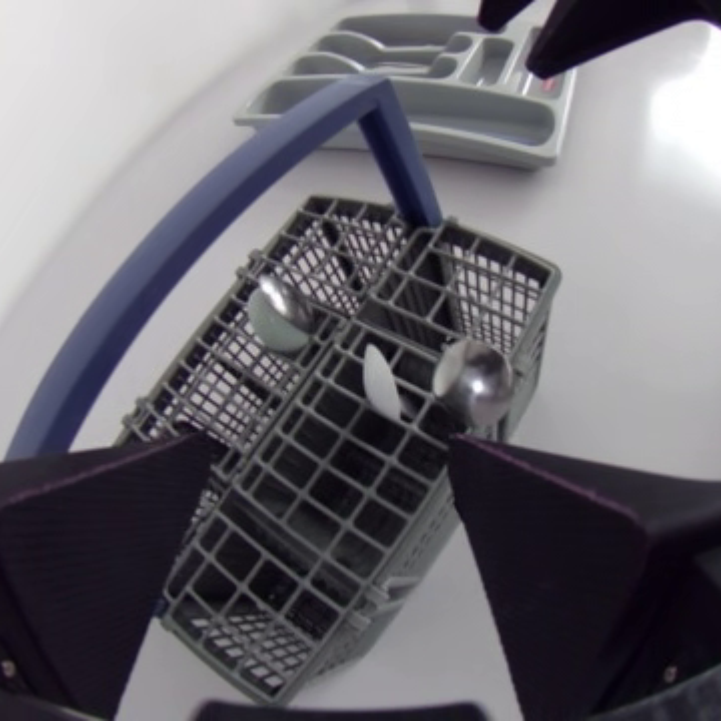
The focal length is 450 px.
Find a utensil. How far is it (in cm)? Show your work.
Location: (471, 387)
Opposite edges: (453, 410), (497, 353)
Size in the image = sqrt((497 - 453)^2 + (410 - 353)^2) = 72 px
Actual size ≈ 2.4 cm
Depth = focal length * actual size / size in the image = 450 * 2.4 / 72 = 15.0 cm
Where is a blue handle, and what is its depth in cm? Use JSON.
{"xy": [361, 99], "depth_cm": 13.9}
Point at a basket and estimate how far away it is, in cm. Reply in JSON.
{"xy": [325, 517], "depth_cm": 16.3}
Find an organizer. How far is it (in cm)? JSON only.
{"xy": [485, 111], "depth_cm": 40.6}
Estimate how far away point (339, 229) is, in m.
0.237
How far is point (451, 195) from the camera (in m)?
0.386
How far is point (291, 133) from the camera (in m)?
0.126
